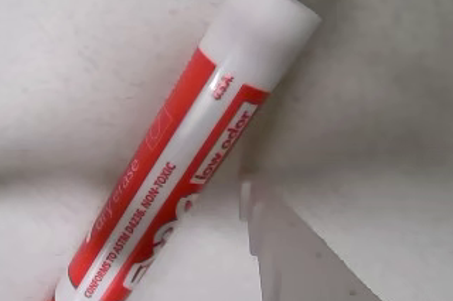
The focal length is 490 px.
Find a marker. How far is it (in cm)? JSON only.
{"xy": [262, 27], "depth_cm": 8.8}
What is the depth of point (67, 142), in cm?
10.5
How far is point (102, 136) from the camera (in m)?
0.106
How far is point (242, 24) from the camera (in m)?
0.089
